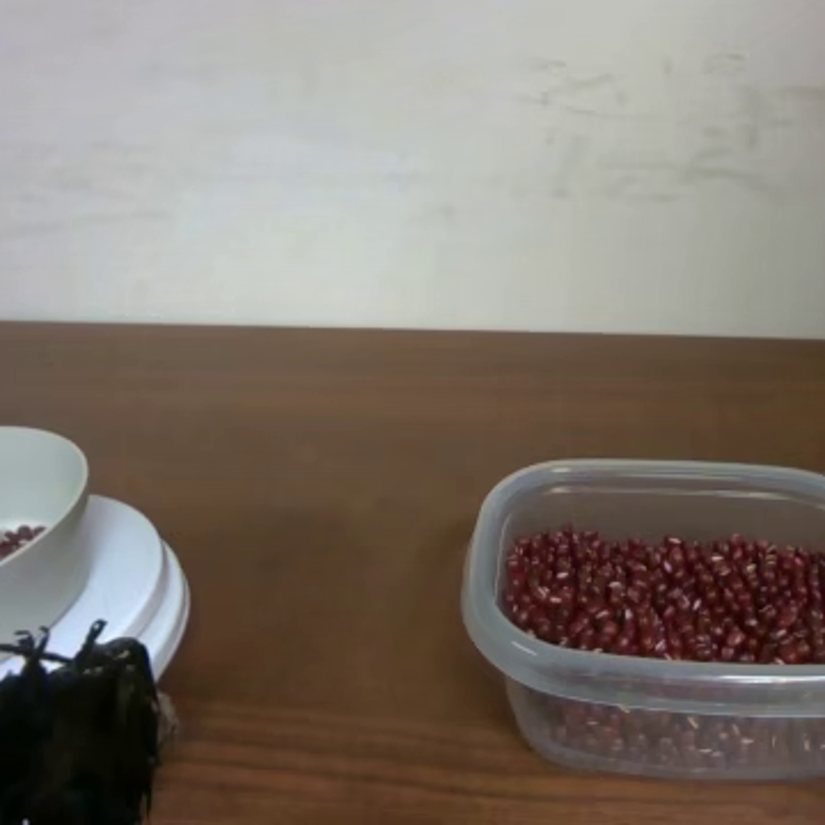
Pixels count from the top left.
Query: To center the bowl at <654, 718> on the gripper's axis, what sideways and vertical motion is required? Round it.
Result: It's 2 inches right and 5 inches down.
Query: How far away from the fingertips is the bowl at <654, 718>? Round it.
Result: It measures 6 inches.
